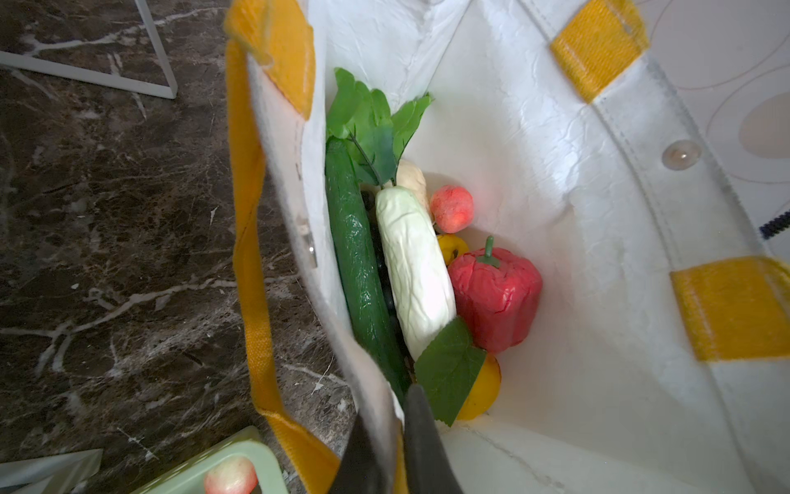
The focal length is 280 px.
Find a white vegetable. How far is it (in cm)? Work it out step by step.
Pixel: (421, 283)
Edge pixels: (397, 186), (433, 337)
Apparent size = √((433 − 397)² + (337 − 186)²) = 155 px
Real size ≈ 10.2 cm
Distance = focal length × real size / apparent size = 280 × 10.2 / 155 = 18.4 cm
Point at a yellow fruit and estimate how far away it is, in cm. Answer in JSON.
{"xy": [484, 393], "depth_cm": 21.7}
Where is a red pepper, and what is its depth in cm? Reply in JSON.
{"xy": [498, 282], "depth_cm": 19.7}
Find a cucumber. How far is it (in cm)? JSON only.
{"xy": [374, 333], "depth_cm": 18.6}
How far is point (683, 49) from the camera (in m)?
0.303
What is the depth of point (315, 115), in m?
0.130
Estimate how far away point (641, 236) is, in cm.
14.9
